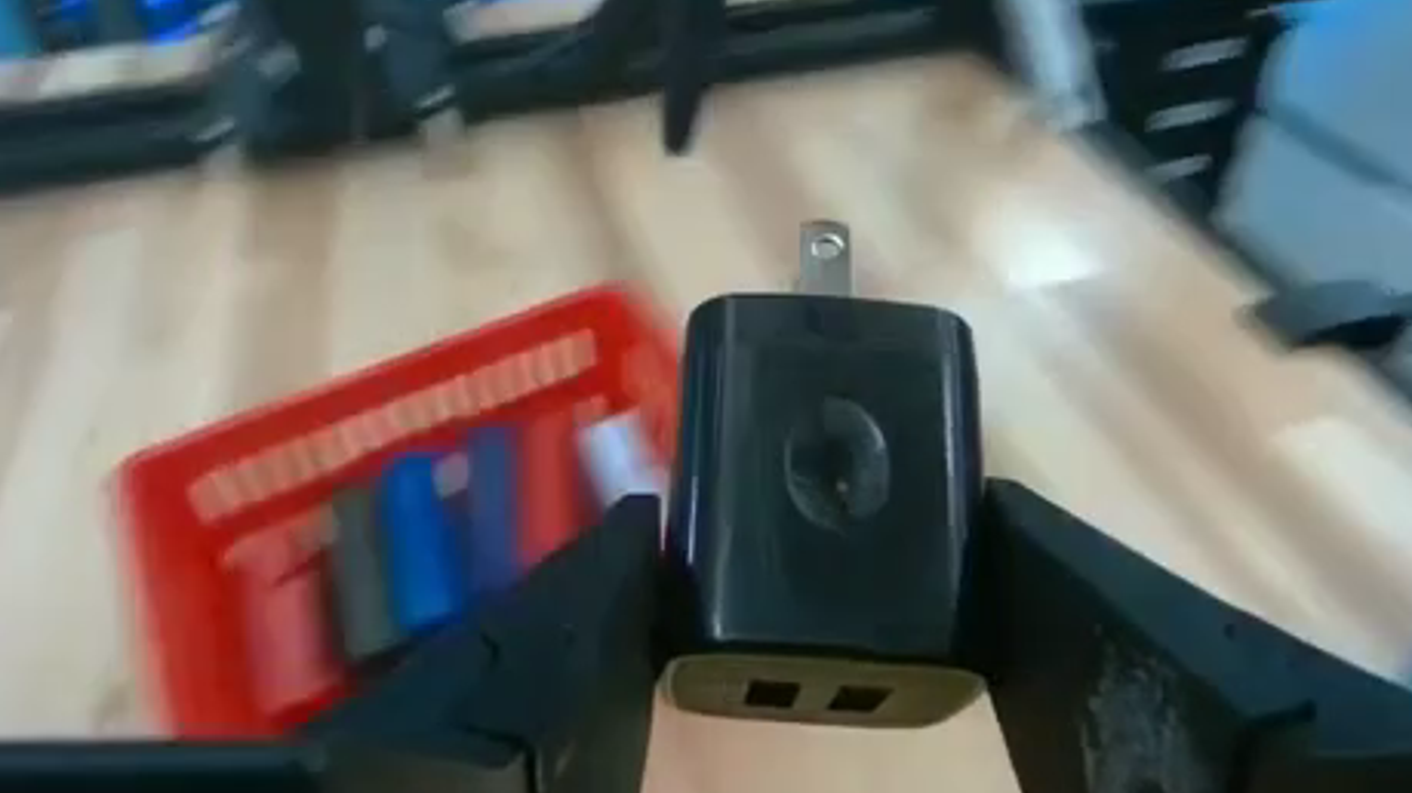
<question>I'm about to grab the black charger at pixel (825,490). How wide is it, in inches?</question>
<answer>About 1.2 inches.</answer>
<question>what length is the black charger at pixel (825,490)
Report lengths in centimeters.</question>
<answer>About 5.6 centimeters.</answer>
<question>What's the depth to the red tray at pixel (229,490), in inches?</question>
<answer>About 10.8 inches.</answer>
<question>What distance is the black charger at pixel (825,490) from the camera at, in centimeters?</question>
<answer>About 9.6 centimeters.</answer>
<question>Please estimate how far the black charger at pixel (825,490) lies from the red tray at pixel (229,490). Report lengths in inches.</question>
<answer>About 9.2 inches.</answer>
